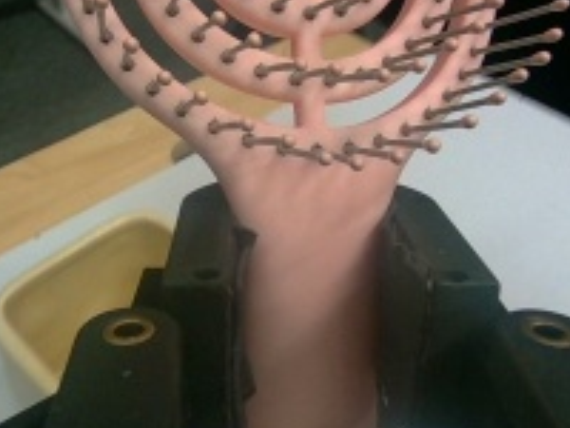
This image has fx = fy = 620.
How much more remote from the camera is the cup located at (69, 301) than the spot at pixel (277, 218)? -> 0.16 m
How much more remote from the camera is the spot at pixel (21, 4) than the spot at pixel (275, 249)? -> 1.74 m
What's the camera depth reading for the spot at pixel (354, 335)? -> 0.09 m
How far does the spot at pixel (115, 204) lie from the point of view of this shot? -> 0.41 m
